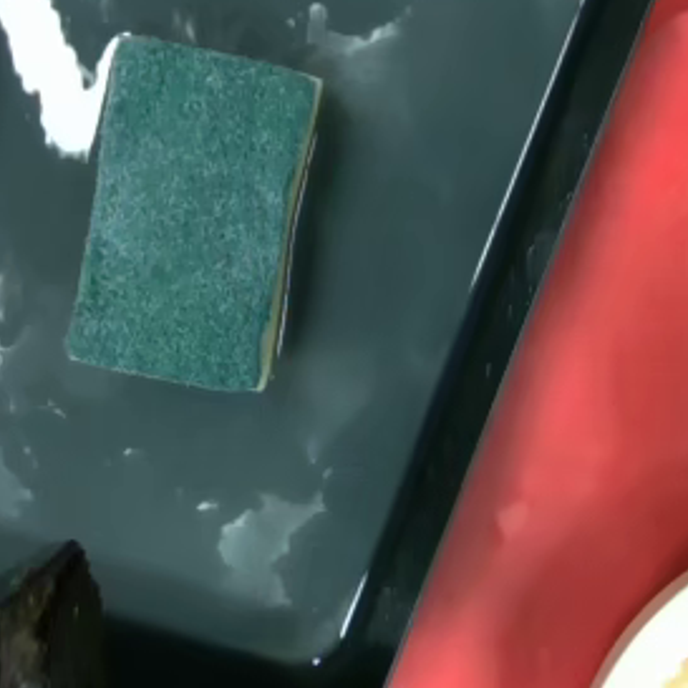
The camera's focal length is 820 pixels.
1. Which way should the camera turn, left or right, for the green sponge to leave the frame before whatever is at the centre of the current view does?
right
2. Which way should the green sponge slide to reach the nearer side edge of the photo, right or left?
left
